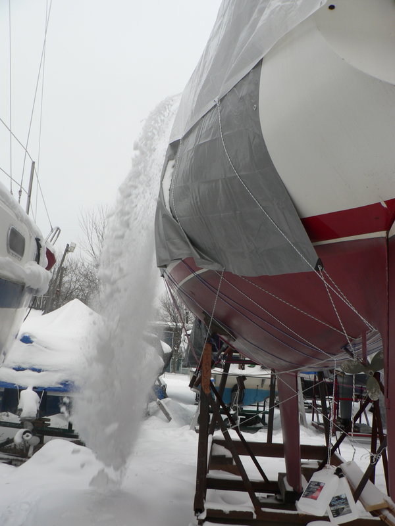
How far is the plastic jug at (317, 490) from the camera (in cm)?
220.7
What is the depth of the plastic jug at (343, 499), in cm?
216.4
